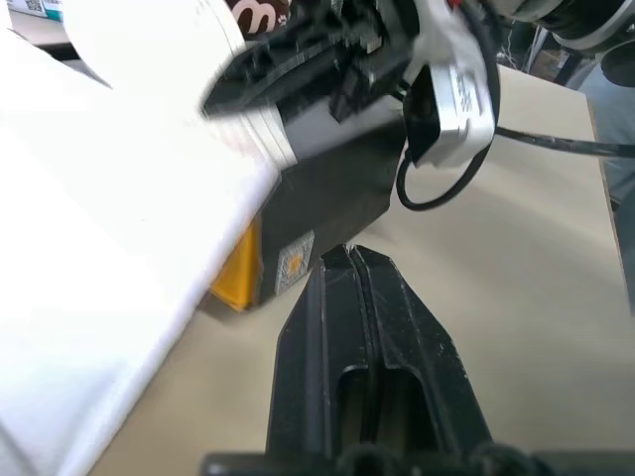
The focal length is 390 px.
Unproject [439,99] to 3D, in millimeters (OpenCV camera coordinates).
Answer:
(53, -61, 170)

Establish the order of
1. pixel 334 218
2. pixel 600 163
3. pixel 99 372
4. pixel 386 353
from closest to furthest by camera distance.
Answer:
pixel 386 353
pixel 99 372
pixel 334 218
pixel 600 163

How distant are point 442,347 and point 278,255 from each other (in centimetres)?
13.1

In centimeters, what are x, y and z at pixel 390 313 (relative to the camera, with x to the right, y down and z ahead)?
(1.3, 1.3, 6.8)

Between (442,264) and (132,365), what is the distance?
0.18 m

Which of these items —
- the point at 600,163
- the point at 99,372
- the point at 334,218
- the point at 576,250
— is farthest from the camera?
the point at 600,163

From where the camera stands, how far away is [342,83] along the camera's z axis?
18.1 cm

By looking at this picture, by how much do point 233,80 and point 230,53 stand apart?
15 mm

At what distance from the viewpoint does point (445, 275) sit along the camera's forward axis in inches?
9.55

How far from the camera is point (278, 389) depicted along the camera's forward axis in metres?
0.06

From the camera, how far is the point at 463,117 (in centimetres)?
17.0

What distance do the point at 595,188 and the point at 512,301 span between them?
0.21m

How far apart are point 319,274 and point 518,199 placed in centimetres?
30.1

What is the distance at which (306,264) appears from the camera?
21.4 cm

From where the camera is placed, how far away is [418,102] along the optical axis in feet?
0.60

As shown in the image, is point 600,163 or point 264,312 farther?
point 600,163

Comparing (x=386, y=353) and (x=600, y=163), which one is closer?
(x=386, y=353)

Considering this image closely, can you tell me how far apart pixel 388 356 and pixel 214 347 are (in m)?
0.13

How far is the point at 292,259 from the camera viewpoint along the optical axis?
20.0 centimetres

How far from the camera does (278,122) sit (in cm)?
16.4

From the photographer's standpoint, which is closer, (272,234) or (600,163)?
(272,234)

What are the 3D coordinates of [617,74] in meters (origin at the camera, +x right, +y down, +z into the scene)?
(0.208, -0.114, 0.268)

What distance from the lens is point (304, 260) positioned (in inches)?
8.28
